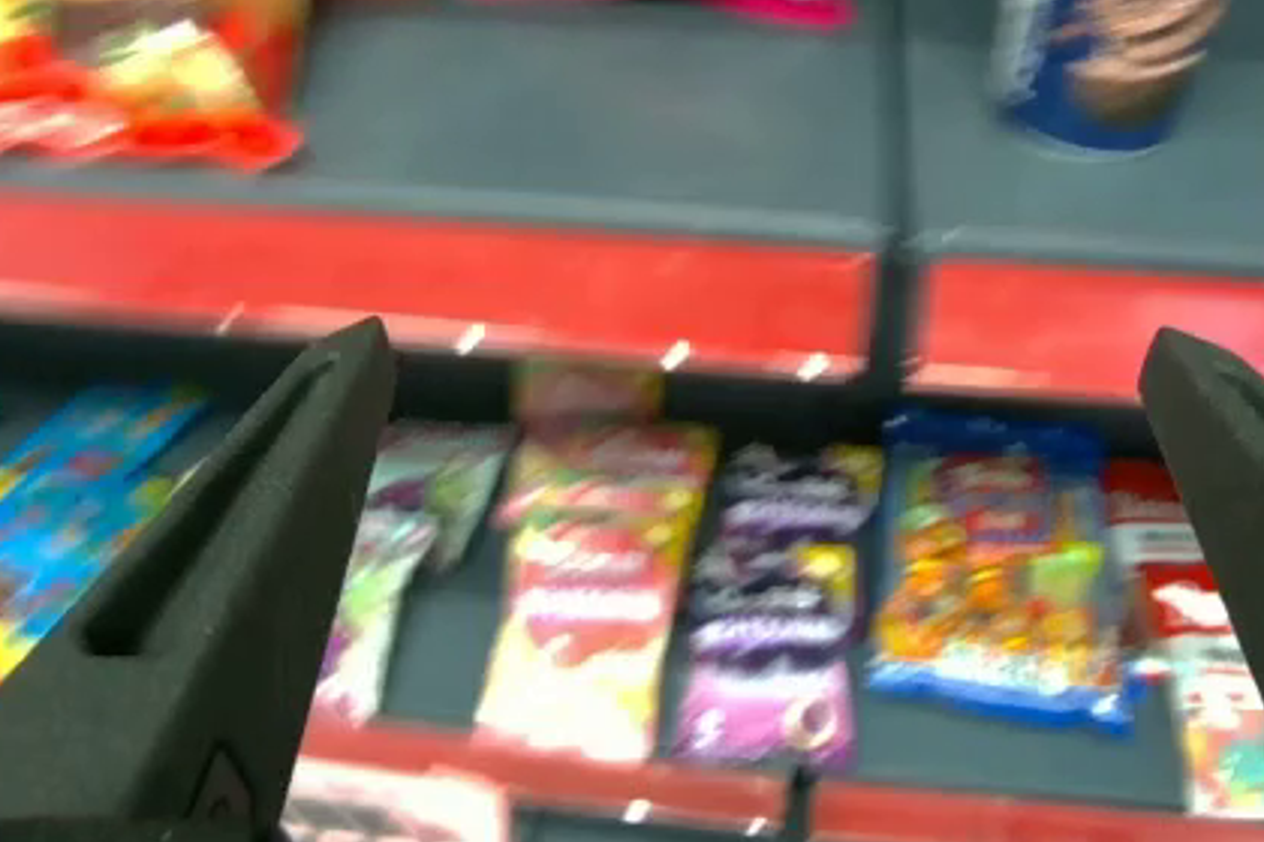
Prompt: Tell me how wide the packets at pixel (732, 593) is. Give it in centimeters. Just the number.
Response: 11.7

